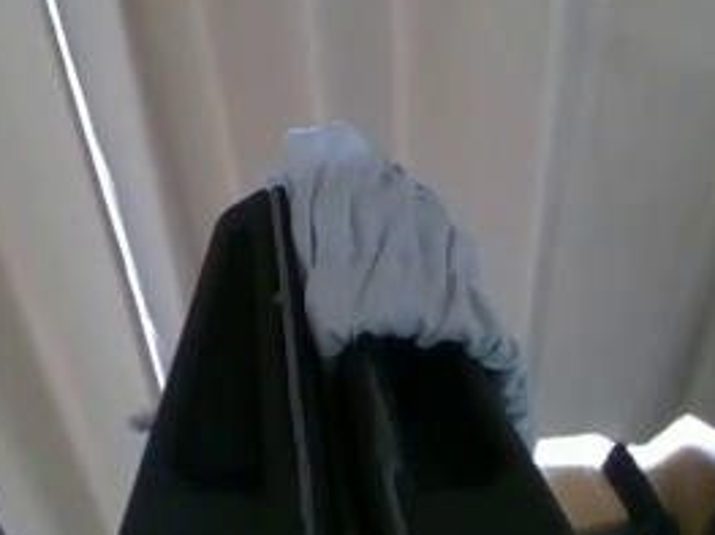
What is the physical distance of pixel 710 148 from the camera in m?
0.940

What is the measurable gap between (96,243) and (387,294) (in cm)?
72.2

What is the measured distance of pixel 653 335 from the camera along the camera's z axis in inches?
45.07

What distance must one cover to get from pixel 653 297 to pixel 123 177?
65.7 cm

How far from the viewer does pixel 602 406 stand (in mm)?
1246

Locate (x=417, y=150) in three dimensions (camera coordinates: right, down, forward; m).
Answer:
(0.051, -0.109, 0.840)

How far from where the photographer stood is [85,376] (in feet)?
3.043

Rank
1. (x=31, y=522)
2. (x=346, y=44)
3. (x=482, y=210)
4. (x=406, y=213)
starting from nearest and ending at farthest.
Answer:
(x=406, y=213) < (x=346, y=44) < (x=482, y=210) < (x=31, y=522)

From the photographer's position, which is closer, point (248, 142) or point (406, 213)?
point (406, 213)

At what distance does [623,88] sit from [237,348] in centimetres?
83.5

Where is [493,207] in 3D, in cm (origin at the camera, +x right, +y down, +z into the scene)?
(12.6, -5.9, 88.8)

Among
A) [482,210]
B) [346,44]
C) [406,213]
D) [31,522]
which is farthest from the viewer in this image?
[31,522]

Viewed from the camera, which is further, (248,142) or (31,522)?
(31,522)

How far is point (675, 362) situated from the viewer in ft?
3.909

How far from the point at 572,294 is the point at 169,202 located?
50.9 cm

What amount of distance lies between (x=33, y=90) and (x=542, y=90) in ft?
1.383

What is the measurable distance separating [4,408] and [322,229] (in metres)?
0.935

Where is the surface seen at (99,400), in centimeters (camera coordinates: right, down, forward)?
(-28.6, 14.6, 95.7)

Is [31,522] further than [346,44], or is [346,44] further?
[31,522]

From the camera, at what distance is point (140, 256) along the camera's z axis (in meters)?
0.798

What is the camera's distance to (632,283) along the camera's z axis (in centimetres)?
107.0

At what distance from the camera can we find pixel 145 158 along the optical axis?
2.310 feet

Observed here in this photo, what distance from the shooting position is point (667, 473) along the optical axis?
131.0 cm
